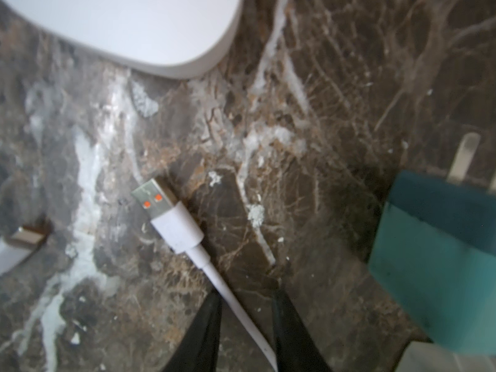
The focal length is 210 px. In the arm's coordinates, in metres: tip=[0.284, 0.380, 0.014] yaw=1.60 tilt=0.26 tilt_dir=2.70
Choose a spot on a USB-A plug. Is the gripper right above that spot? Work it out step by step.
USB-A plug: pixel (158, 201)
Going straight down, the gripper lands at: (246, 298)
Offset right in the picture ≈ -0.035 m
Offset up in the picture ≈ 0.047 m
Picture right, in the arm's axes = (cos(yaw), sin(yaw)) = (cos(1.60), sin(1.60)) = (-0.029, 1.000)
Picture up, in the arm's axes = (-sin(yaw), cos(yaw)) = (-1.000, -0.029)
Move = offset right × picture right + offset up × picture up = -0.035 × (-0.029, 1.000) + 0.047 × (-1.000, -0.029) = (-0.046, -0.036) m
Target = tip + move = (0.284, 0.380) + (-0.046, -0.036) = (0.238, 0.344) m
Distance to move = √((-0.046)² + (-0.036)²) = 0.058 m
Lined up (within 0.02 m)? 0.058 ≥ 0.02, so no
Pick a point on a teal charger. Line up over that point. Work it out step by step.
Teal charger: pixel (455, 273)
Going straight down, the gripper lands at: (246, 298)
Offset right in the picture ≈ 0.057 m
Offset up in the picture ≈ 0.033 m
Picture right, in the arm's axes = (cos(yaw), sin(yaw)) = (cos(1.60), sin(1.60)) = (-0.029, 1.000)
Picture up, in the arm's axes = (-sin(yaw), cos(yaw)) = (-1.000, -0.029)
Move = offset right × picture right + offset up × picture up = 0.057 × (-0.029, 1.000) + 0.033 × (-1.000, -0.029) = (-0.035, 0.056) m
Target = tip + move = (0.284, 0.380) + (-0.035, 0.056) = (0.249, 0.436) m
Distance to move = √((-0.035)² + 0.056²) = 0.066 m
Lined up before moving (within 0.02 m)? 0.066 ≥ 0.02, so no
